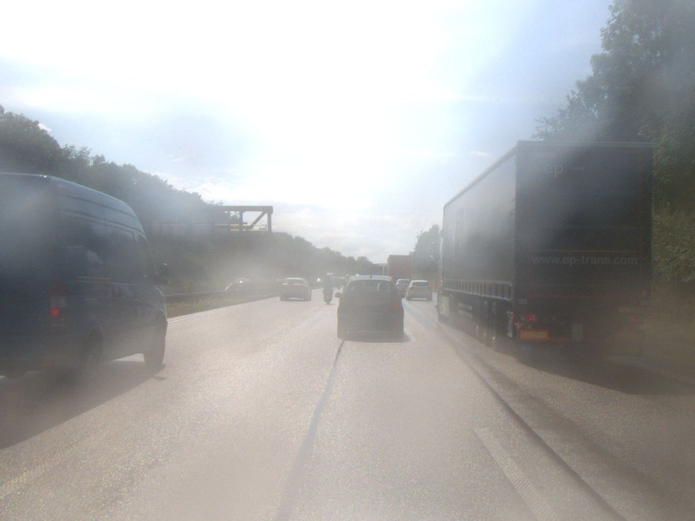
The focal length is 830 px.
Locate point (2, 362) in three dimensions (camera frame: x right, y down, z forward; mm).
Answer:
(-3662, 1035, 9008)

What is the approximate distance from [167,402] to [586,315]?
27.1 ft

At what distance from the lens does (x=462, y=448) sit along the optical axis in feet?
24.7

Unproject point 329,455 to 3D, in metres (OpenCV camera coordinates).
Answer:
(-0.16, 1.60, 7.14)

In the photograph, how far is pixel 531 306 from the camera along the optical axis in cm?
1502

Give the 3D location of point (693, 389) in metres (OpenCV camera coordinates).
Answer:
(4.86, 1.73, 11.51)

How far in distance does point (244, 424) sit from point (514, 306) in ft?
25.9

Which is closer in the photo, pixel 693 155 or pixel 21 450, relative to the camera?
pixel 21 450

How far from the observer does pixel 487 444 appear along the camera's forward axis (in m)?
7.65

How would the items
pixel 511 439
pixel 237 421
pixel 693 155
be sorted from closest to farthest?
pixel 511 439 < pixel 237 421 < pixel 693 155

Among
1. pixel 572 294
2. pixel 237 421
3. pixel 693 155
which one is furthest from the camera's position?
pixel 693 155

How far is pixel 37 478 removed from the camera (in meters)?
6.34

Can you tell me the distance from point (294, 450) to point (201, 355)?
9252mm

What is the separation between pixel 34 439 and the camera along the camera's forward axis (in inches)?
309

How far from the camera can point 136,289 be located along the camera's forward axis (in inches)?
506

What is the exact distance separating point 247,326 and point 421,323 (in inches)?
239

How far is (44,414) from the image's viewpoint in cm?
928

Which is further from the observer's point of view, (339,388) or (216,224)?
(216,224)

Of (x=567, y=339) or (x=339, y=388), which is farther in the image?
(x=567, y=339)

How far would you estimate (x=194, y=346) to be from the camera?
1818cm

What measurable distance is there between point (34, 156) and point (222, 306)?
4630 cm

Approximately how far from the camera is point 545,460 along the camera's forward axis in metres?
6.96

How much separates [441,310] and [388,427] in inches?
846
